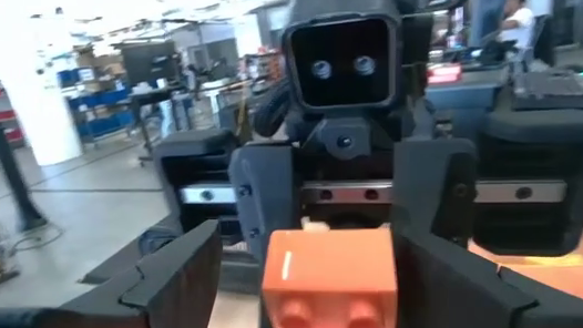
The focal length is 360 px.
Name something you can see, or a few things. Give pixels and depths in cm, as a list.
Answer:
- block (329, 291): 8.4 cm

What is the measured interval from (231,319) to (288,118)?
31.2cm

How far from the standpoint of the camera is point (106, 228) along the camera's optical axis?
2.870 meters

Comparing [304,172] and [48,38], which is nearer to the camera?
[304,172]

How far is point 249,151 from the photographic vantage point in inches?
5.87

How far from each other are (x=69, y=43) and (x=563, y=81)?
18.837 feet

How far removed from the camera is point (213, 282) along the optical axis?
0.310 feet

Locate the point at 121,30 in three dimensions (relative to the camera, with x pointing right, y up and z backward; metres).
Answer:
(-2.402, 1.884, -4.971)

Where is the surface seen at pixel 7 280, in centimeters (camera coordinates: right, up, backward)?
(-190.7, -78.4, -227.6)

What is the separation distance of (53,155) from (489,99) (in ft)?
18.404

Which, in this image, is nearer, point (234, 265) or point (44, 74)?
point (234, 265)

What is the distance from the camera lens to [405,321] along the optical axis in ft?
0.320

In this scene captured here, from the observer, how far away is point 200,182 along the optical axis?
0.577 feet

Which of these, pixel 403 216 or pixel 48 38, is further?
pixel 48 38

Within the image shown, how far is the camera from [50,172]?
490.0cm

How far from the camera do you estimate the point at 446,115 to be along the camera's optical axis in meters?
0.921

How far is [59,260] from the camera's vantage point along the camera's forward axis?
8.016 feet

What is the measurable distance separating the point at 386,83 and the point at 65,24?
233.57 inches
